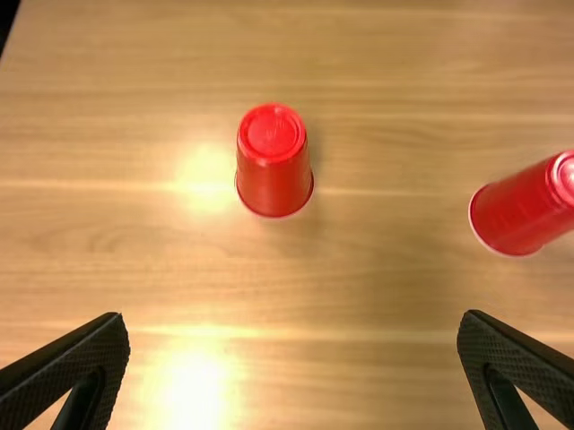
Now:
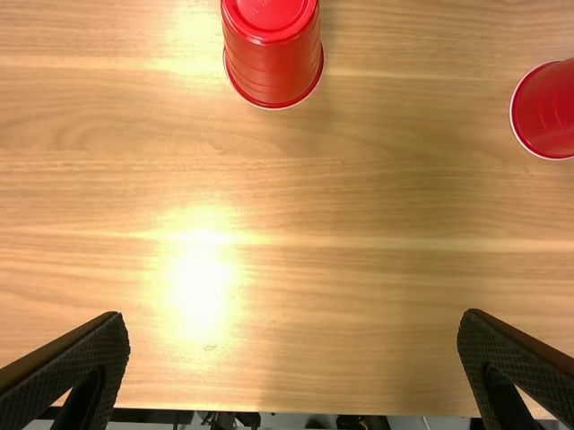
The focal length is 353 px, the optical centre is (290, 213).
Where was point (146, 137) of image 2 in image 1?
[166, 242]
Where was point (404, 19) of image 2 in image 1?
[374, 153]
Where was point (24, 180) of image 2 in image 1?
[55, 278]
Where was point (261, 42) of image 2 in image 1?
[265, 164]
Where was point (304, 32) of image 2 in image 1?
[297, 156]
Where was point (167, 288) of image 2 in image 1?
[169, 383]
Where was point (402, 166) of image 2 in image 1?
[384, 265]
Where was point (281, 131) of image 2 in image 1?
[280, 237]
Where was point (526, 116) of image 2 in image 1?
[482, 222]
